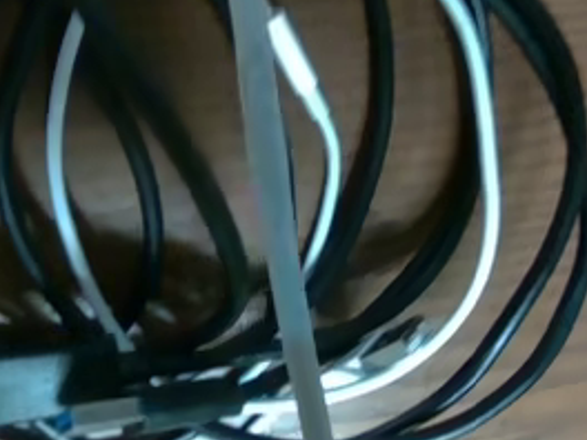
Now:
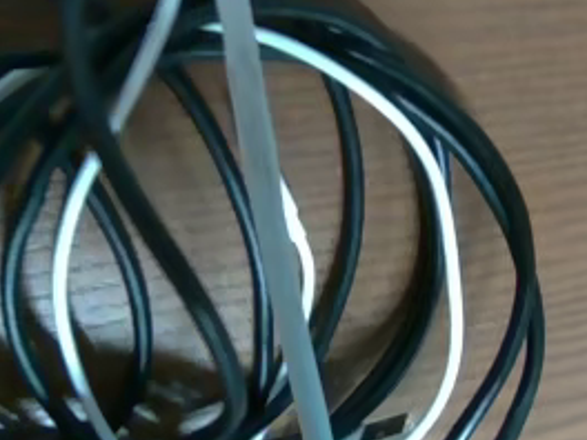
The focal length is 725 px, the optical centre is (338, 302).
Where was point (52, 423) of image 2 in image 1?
[58, 319]
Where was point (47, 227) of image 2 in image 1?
[37, 100]
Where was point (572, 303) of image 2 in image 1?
out of view
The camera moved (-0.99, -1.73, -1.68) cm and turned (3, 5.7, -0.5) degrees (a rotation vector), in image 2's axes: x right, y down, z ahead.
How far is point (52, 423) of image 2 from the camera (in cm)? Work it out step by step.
In image 1: (58, 319)
Lens distortion: small
Without the rotation = (58, 319) rotated by (-3, -5.7, 0.5) degrees = (-30, 356)
Parallax in x = -30 - 52 = -82 px
Pixels from centre = -30 - 338 = -368 px
Depth = (focal length × move right - pixels from centre × move ahead) / parallax = (725 × (-0.99) - (-368) × (-1.68)) / (-82) = (-717.75 - 618.24) / (-82) = -1335.99 / (-82) = 16.3 cm
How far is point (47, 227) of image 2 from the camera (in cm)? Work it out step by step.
In image 1: (37, 100)
Lens distortion: small
Without the rotation = (37, 100) rotated by (-3, -5.7, 0.5) degrees = (-45, 129)
Parallax in y = 129 - 227 = -98 px
Pixels from centre = 129 - 302 = -173 px
Depth = (focal length × move down - pixels from centre × move ahead) / parallax = (725 × (-1.73) - (-173) × (-1.68)) / (-98) = (-1254.25 - 290.64) / (-98) = -1544.89 / (-98) = 15.8 cm
